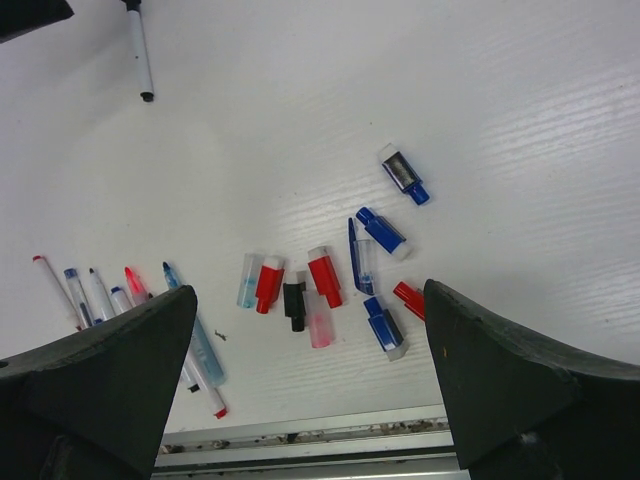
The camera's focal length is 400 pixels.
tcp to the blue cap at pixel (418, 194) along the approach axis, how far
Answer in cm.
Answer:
8.9 cm
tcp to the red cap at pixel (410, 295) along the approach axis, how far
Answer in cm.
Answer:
4.6 cm
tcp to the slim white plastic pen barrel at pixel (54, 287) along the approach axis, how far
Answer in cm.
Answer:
12.7 cm
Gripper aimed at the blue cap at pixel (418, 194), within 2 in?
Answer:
no
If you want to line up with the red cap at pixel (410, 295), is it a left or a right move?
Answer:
right
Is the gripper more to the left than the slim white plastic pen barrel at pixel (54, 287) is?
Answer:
no
